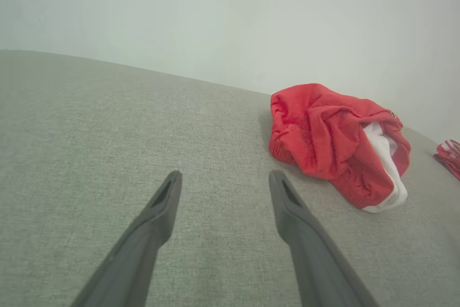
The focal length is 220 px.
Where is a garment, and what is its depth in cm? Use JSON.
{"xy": [335, 133], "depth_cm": 22.9}
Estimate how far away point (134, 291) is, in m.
0.062
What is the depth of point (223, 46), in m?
0.553
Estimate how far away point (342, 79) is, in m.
0.649
